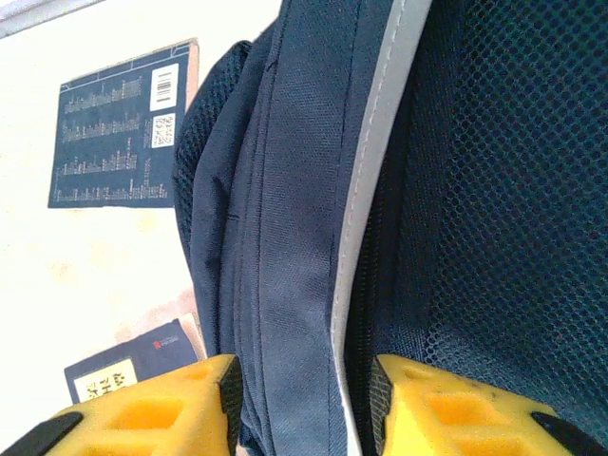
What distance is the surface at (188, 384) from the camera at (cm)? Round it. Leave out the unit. 7
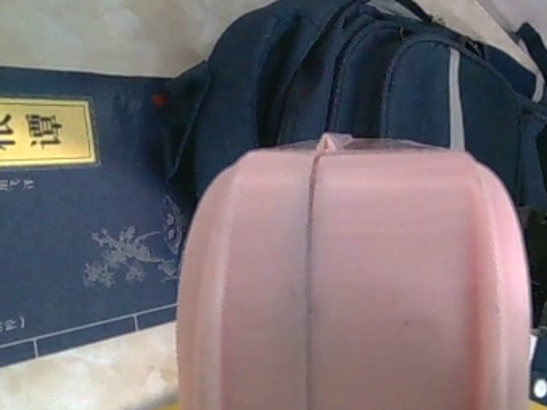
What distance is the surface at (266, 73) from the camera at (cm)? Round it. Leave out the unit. 34
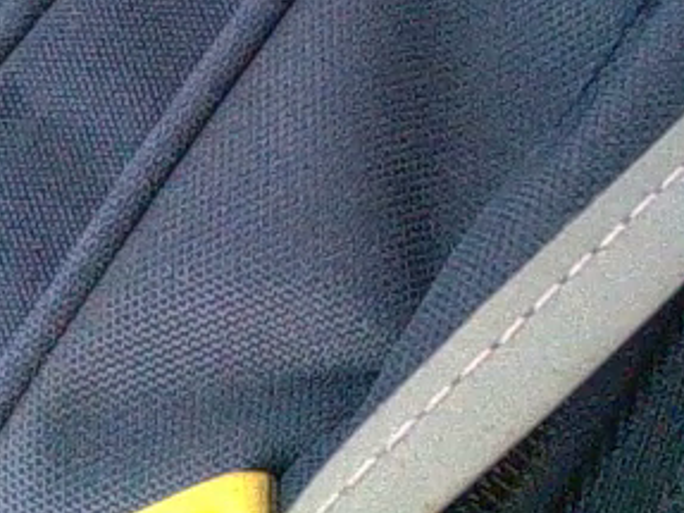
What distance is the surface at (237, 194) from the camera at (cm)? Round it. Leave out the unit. 10
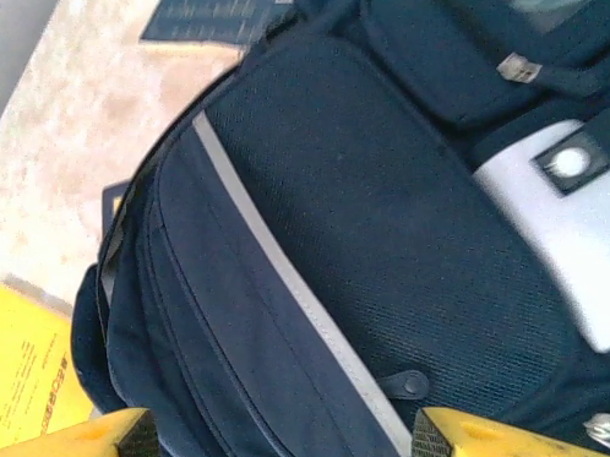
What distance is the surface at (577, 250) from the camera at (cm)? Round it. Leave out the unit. 23
